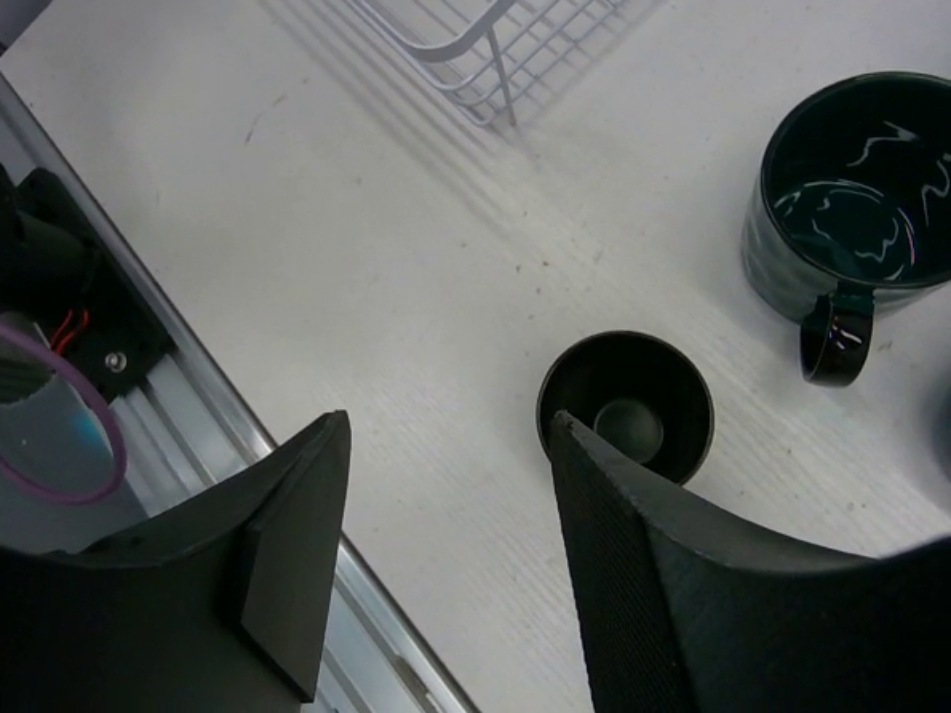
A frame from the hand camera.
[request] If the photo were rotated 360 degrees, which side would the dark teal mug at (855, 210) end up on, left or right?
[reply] Right.
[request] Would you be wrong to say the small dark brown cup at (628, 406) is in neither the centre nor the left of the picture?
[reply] No.
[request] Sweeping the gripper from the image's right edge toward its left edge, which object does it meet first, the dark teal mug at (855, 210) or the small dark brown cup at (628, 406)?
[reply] The dark teal mug.
